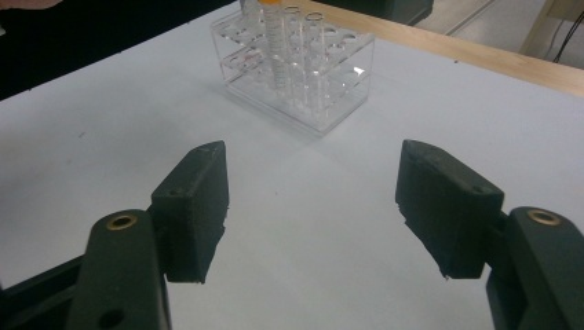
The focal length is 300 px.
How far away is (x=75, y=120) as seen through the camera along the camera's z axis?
341 millimetres

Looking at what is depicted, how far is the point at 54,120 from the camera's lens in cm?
34.4

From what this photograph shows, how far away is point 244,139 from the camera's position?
0.986 feet

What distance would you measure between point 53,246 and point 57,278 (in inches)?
8.79

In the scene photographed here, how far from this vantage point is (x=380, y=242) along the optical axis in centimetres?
21.6

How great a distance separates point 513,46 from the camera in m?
1.688

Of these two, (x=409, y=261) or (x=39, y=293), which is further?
(x=409, y=261)

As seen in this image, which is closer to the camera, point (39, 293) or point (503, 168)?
point (39, 293)

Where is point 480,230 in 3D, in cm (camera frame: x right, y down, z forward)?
(4.6, 1.6, 7.3)

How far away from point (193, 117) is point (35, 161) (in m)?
0.161

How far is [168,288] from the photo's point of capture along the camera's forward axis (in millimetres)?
204

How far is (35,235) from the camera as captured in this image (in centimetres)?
24.1

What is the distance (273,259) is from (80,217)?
0.556 feet

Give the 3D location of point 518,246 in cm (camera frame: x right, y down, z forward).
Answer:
(4.7, 1.7, 6.2)

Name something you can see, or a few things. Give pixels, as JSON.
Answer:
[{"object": "clear rack", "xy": [296, 62]}]

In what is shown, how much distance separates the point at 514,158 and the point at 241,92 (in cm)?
28.2

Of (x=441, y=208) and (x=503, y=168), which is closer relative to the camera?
(x=441, y=208)

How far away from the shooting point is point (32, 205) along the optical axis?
0.262 metres
